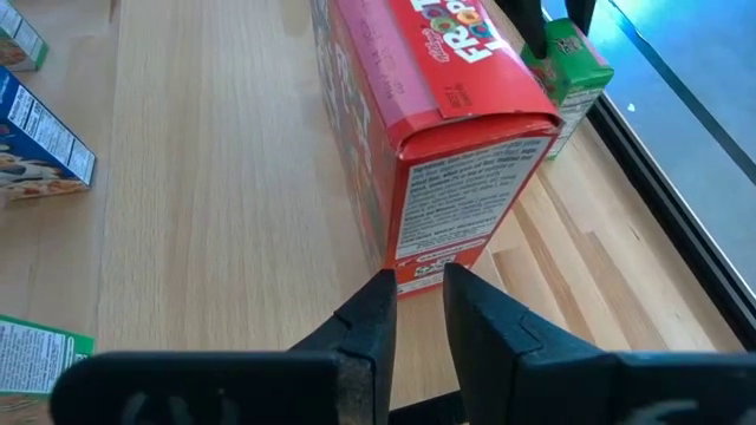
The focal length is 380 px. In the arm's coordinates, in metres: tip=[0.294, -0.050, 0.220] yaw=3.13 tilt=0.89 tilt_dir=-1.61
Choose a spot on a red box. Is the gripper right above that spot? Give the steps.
Red box: at (437, 118)
Where the gripper would land: (403, 343)
Error right in the image ≈ 0.000 m
Error up in the image ≈ 0.020 m
Image right, in the arm's axes = (cos(yaw), sin(yaw)) = (cos(3.13), sin(3.13)) = (-1.000, 0.012)
Image up, in the arm's axes = (-sin(yaw), cos(yaw)) = (-0.012, -1.000)
Move = error right * image right + error up * image up = 0.000 * (-1.000, 0.012) + 0.020 * (-0.012, -1.000) = (0.000, -0.020) m
Target = tip + move = (0.294, -0.050) + (0.000, -0.020) = (0.294, -0.070) m
Length of the move = sqrt(0.000^2 + (-0.020)^2) = 0.02000 m
Lined up (within 0.02 m)? 0.02000 >= 0.02, so no
